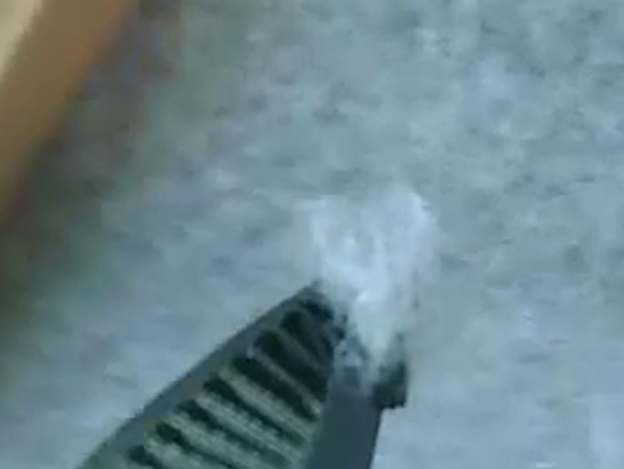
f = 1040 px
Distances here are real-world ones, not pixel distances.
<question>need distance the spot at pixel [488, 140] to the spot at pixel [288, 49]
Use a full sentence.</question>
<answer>The actual distance between the spot at pixel [488, 140] and the spot at pixel [288, 49] is close to 5.3cm.</answer>
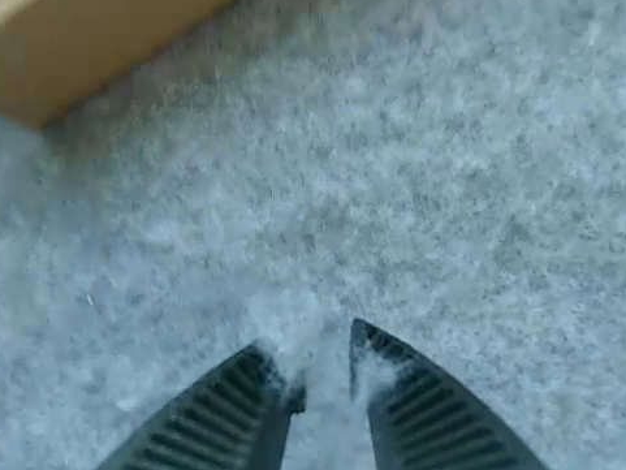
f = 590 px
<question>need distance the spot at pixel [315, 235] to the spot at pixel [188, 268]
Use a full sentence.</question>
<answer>The actual distance between the spot at pixel [315, 235] and the spot at pixel [188, 268] is close to 3.8cm.</answer>
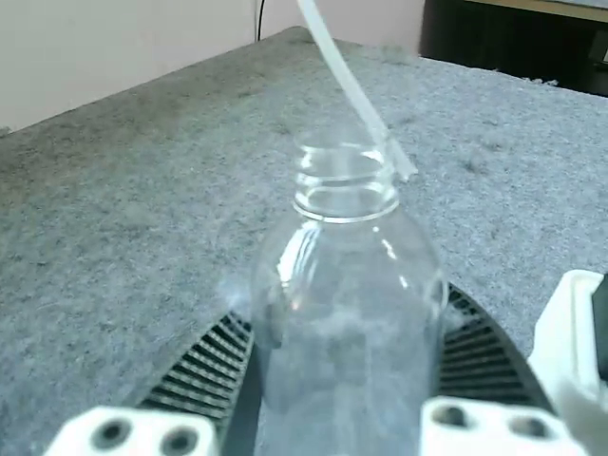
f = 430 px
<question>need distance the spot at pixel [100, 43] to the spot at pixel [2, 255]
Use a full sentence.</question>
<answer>The actual distance between the spot at pixel [100, 43] and the spot at pixel [2, 255] is close to 28.3cm.</answer>
